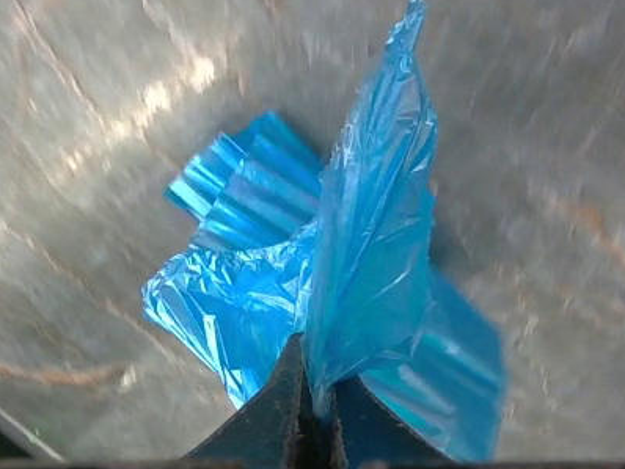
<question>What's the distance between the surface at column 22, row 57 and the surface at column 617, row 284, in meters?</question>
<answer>0.253 meters</answer>
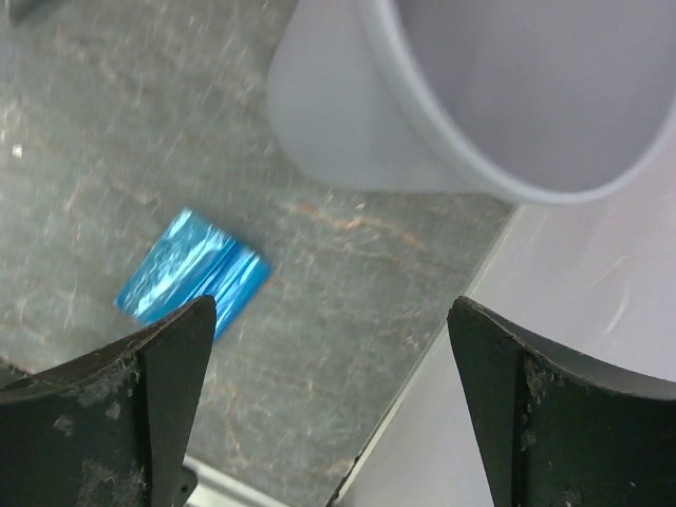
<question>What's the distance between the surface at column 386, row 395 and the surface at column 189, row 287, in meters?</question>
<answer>0.271 meters</answer>
